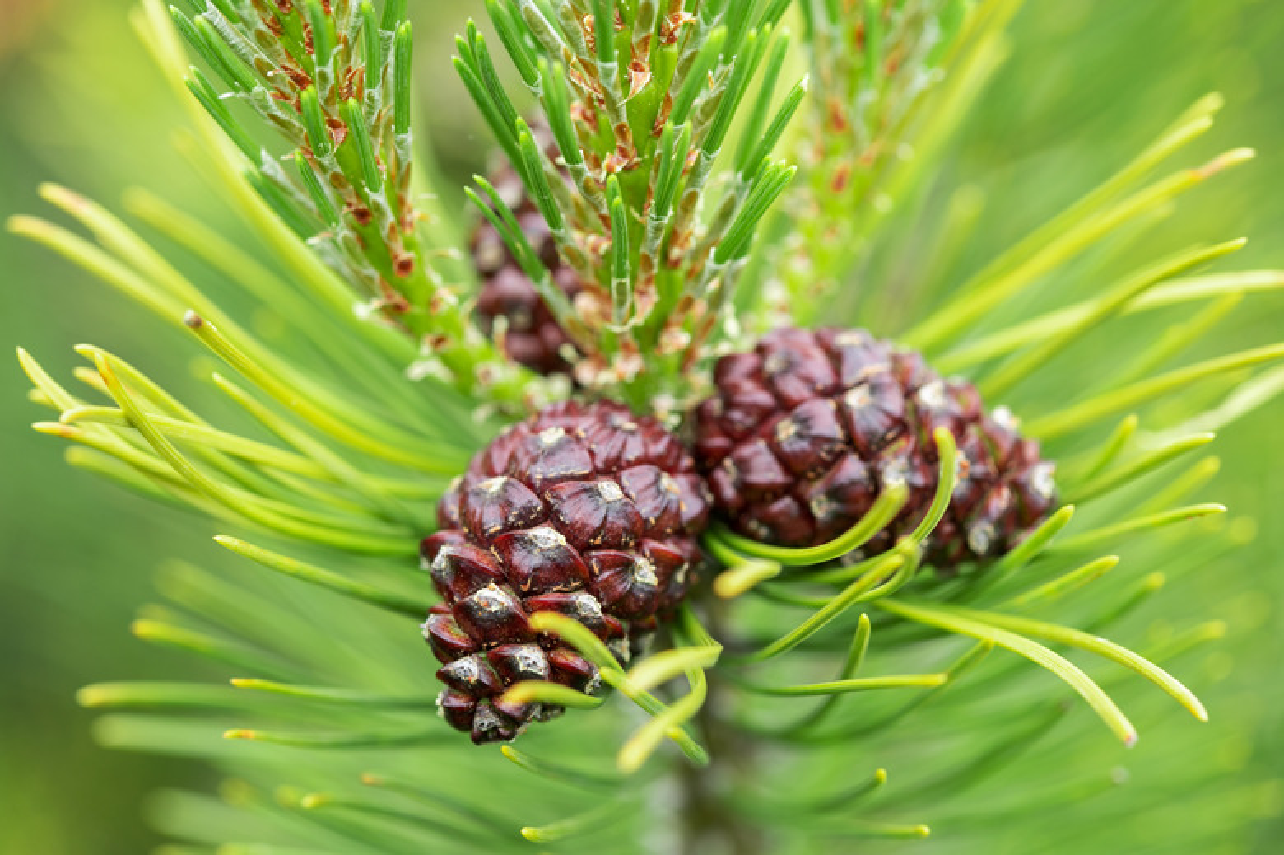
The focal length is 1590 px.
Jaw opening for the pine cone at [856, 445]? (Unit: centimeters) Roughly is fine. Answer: 2
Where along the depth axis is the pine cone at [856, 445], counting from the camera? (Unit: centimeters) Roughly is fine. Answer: 16
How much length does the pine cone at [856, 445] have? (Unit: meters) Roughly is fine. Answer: 0.04
